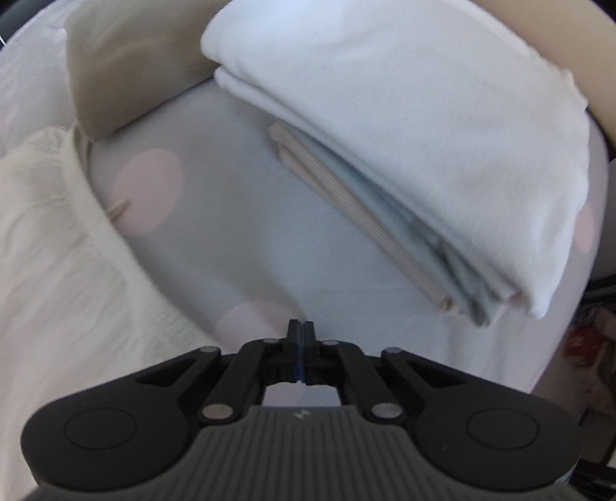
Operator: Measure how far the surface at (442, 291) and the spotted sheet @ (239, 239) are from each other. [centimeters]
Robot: 13.5 cm
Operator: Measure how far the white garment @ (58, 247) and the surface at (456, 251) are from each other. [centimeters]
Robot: 29.7 cm
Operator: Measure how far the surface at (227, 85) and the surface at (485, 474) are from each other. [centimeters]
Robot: 19.2 cm
